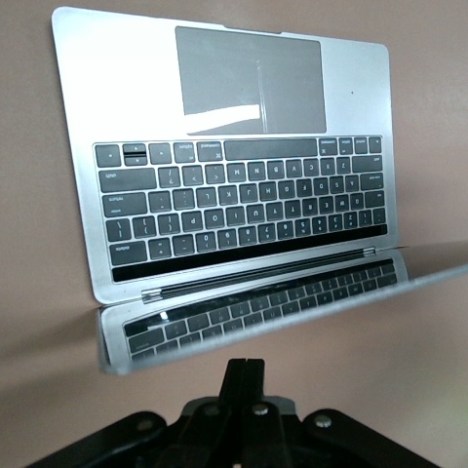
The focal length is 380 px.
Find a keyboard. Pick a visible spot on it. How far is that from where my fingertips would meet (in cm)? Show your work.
Where the fingertips would meet: pixel (246, 381), depth ~ 16.4 cm
Keyboard: pixel (205, 204), depth ~ 31.6 cm
Forward = object depth - fingertip depth = 31.6 - 16.4 = 15.2 cm
Right of the fingertips ~ -4.4 cm
Down from the fingertips ~ -9.1 cm
Distance = sqrt(forward**2 + right**2 + down**2) = sqrt(15.2**2 + (-4.4)**2 + (-9.1)**2) = 18.3 cm
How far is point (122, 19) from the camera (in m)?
0.28
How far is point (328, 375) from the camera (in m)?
0.39
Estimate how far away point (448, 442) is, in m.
0.49
